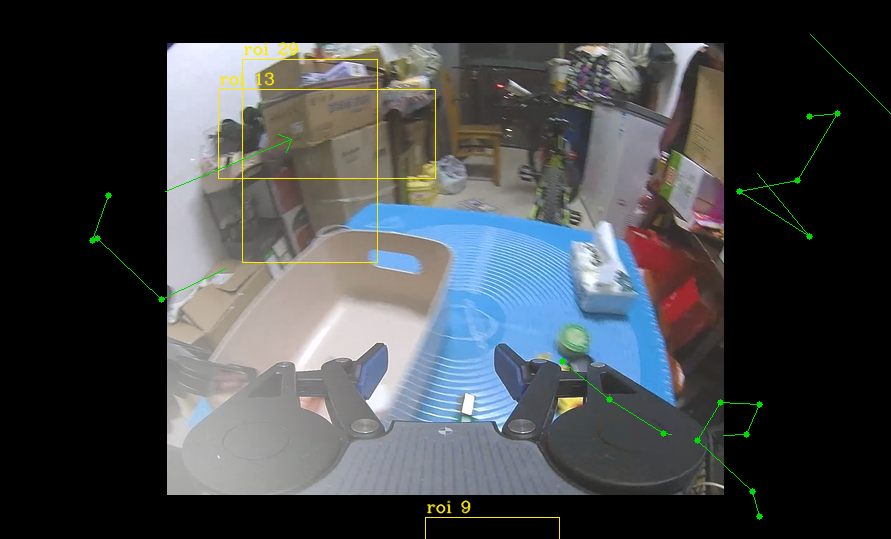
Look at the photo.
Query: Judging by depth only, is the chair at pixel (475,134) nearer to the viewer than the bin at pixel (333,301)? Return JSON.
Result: {"result": false}
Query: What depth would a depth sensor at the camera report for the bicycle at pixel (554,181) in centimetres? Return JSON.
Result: {"result_cm": 78.3}
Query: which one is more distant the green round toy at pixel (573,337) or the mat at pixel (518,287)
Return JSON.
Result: {"result": "mat"}
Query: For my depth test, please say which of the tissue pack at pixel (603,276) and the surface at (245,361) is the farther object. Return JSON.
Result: {"result": "tissue pack at pixel (603,276)"}
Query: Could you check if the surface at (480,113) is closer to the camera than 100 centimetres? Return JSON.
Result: {"result": false}
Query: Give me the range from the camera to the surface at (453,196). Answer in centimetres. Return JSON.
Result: {"result_cm": 175.3}
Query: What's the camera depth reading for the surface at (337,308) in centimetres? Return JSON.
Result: {"result_cm": 38.7}
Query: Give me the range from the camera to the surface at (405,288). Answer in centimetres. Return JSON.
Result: {"result_cm": 37.9}
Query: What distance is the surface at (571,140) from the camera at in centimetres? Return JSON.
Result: {"result_cm": 173.3}
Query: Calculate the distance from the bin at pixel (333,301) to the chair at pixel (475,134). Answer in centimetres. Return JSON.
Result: {"result_cm": 174.4}
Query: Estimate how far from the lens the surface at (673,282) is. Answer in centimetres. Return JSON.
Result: {"result_cm": 74.0}
